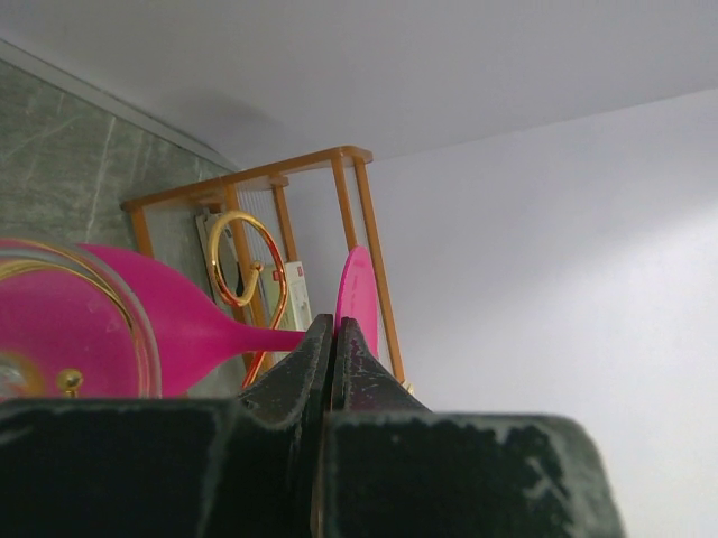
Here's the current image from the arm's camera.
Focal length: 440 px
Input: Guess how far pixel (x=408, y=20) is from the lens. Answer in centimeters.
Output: 46.9
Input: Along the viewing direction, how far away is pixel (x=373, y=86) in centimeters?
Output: 59.4
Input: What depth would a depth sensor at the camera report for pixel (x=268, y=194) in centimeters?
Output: 60.0
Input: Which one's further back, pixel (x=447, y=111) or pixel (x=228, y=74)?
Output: pixel (x=447, y=111)
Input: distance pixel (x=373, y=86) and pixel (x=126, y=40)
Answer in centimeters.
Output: 29.8
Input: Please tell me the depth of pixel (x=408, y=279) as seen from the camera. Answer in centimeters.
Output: 81.3
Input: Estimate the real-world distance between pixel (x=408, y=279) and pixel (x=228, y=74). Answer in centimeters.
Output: 45.4
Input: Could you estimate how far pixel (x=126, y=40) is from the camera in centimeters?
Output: 46.4
